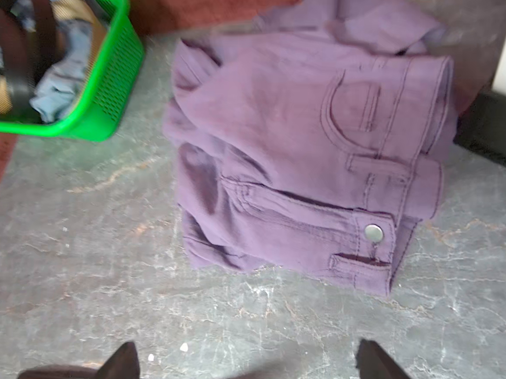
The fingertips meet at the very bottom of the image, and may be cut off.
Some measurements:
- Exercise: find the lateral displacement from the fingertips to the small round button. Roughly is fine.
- right: 12 centimetres
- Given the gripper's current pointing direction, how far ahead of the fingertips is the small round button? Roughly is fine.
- 18 centimetres
